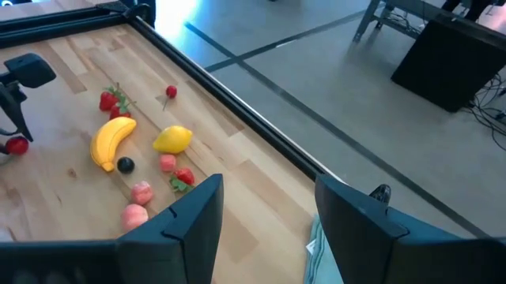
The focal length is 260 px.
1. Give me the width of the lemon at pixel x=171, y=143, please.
5 cm.
